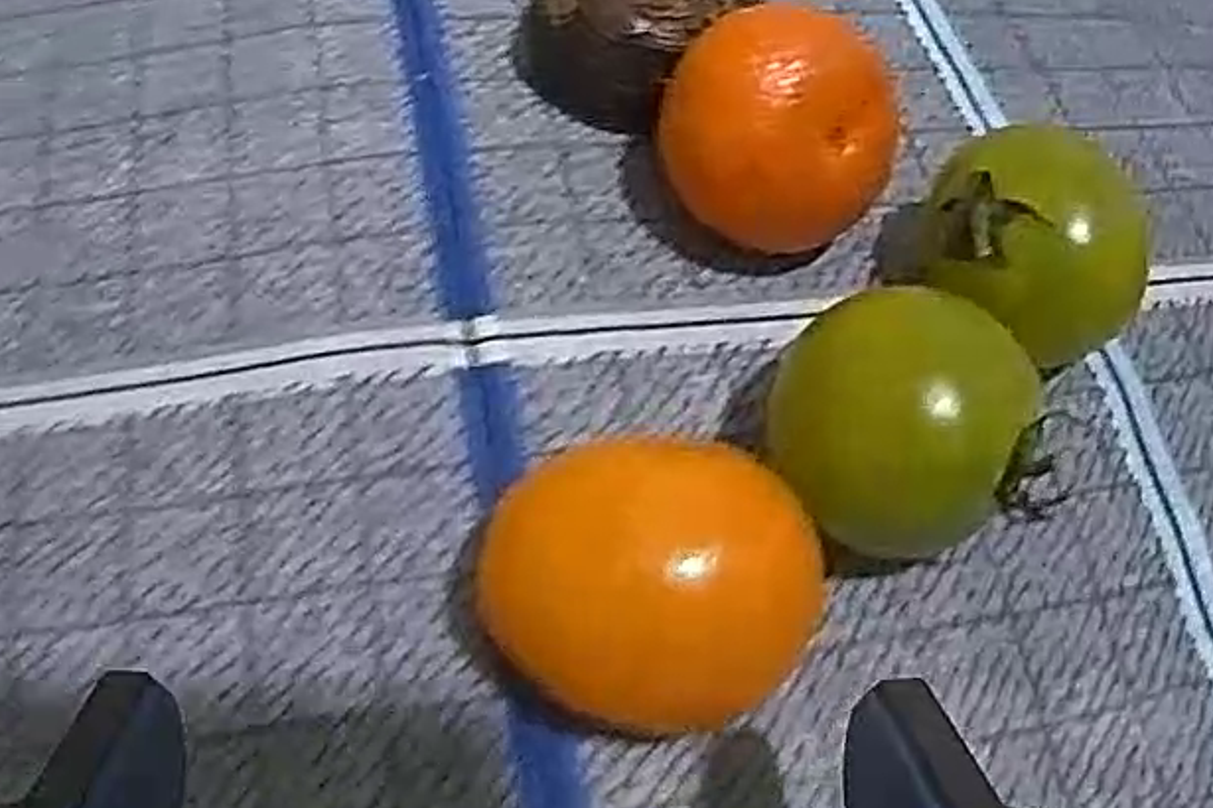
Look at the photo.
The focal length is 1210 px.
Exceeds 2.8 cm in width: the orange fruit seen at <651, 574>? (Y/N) Y.
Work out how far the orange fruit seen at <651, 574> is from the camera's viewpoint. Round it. 13 cm.
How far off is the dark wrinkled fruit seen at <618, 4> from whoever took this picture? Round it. 19 cm.
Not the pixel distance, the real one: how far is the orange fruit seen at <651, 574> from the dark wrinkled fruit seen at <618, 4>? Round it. 10 cm.
